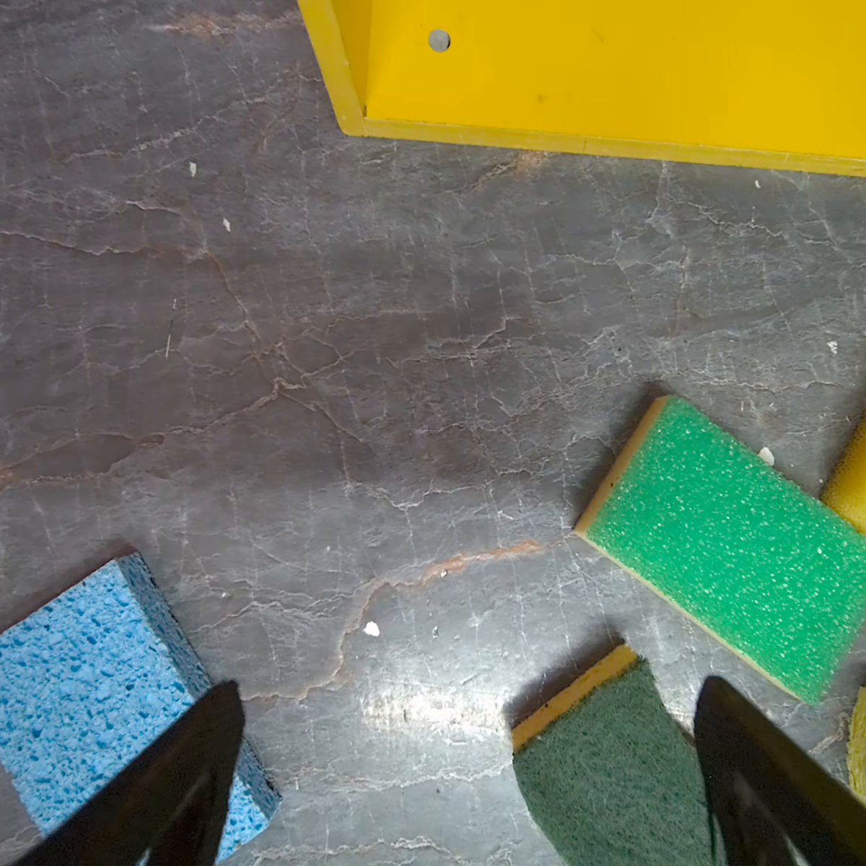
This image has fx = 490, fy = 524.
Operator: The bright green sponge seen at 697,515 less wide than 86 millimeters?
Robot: yes
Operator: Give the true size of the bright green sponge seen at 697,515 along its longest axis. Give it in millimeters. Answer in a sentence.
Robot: Lengthwise, the bright green sponge seen at 697,515 comes in at around 117 millimeters.
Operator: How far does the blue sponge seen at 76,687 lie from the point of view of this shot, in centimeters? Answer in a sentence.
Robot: The range from the camera to the blue sponge seen at 76,687 is 19.4 centimeters.
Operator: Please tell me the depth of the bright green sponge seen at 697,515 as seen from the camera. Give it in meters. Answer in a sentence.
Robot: Measured from the camera, the bright green sponge seen at 697,515 is 0.200 meters away.
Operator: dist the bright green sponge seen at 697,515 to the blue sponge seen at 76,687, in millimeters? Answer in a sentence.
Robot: Between the bright green sponge seen at 697,515 and the blue sponge seen at 76,687, the distance is 258 millimeters.
